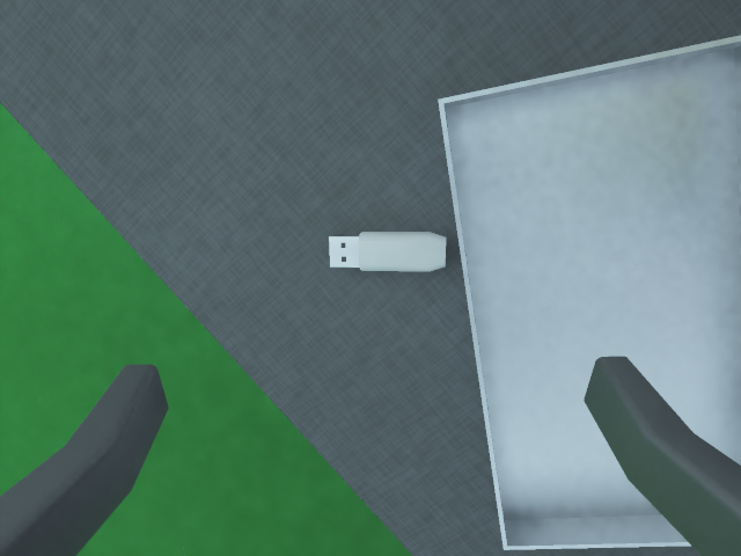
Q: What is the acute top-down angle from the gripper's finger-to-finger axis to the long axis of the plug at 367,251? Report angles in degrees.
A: 1°.
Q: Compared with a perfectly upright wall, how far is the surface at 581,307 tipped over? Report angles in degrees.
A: 90°.
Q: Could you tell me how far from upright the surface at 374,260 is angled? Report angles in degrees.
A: 87°.
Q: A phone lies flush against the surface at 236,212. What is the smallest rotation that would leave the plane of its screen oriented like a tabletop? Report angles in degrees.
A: 0°.
